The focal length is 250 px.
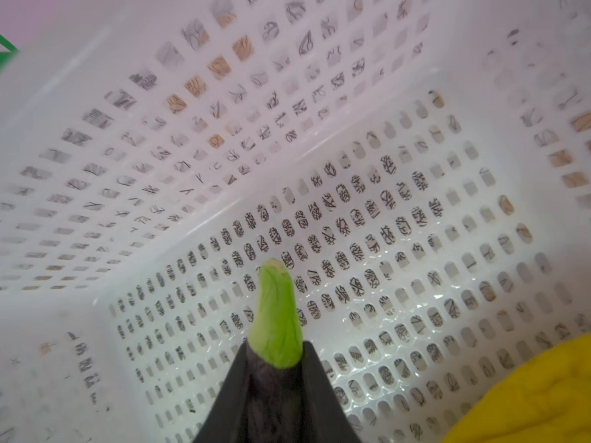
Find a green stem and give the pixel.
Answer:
(275, 318)

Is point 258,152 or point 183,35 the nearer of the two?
point 183,35

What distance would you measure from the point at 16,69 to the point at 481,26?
0.20 metres

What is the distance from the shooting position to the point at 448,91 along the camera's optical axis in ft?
0.47

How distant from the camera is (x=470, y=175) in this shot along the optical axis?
0.14 meters

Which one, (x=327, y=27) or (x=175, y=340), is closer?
(x=327, y=27)

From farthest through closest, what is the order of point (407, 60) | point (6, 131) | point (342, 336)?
point (342, 336) → point (407, 60) → point (6, 131)

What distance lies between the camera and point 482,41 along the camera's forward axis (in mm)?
135

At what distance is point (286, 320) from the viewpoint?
0.272 ft

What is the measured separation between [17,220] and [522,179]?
242 mm

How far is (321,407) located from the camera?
0.07 meters

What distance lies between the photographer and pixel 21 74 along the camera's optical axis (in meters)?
0.06

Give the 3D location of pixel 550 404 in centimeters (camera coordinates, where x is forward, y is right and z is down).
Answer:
(10.7, 10.0, 6.7)

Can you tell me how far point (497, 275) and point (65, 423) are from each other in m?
0.27

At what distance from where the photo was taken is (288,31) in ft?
0.29

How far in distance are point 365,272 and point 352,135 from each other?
78mm

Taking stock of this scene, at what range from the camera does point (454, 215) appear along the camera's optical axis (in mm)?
146

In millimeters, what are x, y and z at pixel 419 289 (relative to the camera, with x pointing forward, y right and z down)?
(150, 70, 36)
